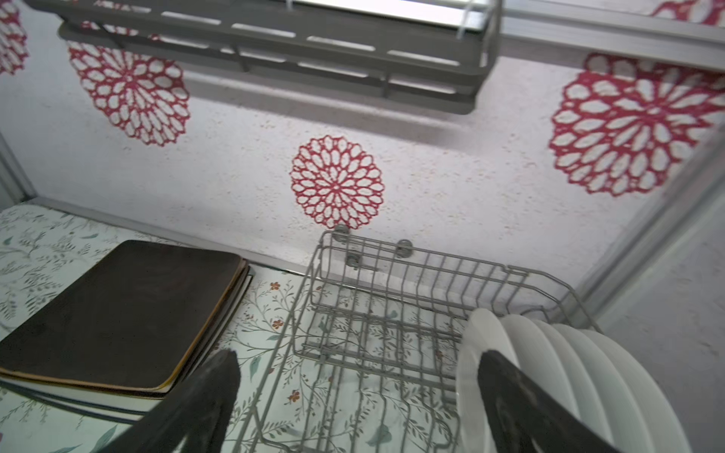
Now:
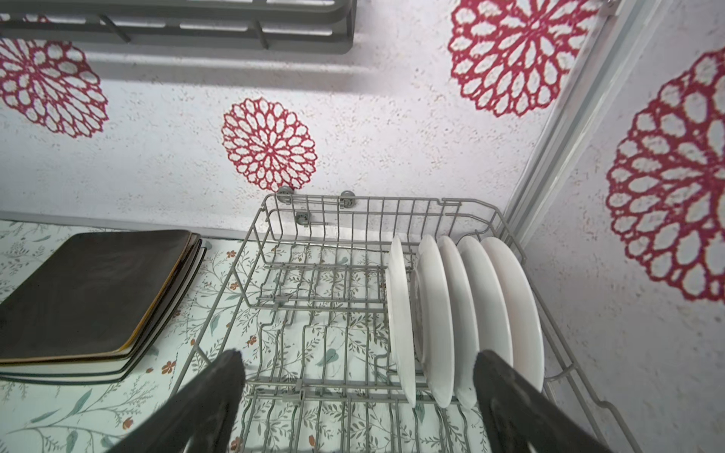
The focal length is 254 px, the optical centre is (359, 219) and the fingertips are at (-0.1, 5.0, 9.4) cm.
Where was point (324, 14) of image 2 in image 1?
[460, 75]
